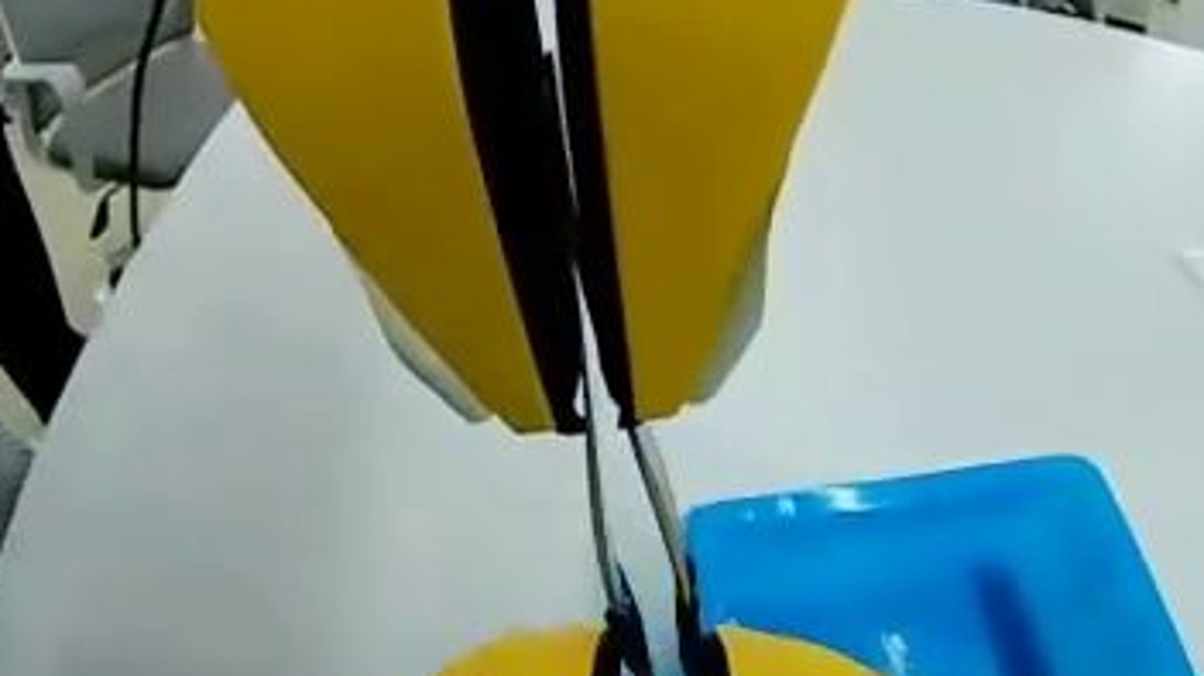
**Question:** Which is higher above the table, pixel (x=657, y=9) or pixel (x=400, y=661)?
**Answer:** Pixel (x=657, y=9) is higher.

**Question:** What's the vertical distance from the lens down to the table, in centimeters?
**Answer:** It's 19.6 centimeters up.

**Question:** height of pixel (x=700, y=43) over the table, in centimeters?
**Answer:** Its height is 17.7 centimeters.

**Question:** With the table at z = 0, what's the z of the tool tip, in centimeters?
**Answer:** The tips are 6.6 centimeters up.

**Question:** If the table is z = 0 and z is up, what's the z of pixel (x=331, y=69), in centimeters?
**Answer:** It's 17.5 centimeters up.

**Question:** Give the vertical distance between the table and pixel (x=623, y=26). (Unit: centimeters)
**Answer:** Its height is 17.7 centimeters.

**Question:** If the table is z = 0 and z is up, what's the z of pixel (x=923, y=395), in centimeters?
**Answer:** Its height is 0.0 centimeters.

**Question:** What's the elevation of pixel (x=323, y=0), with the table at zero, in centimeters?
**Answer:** It's 18.0 centimeters up.

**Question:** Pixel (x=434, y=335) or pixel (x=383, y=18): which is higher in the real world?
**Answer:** It's pixel (x=383, y=18).

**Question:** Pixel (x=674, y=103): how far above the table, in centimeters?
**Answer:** It's 17.2 centimeters up.

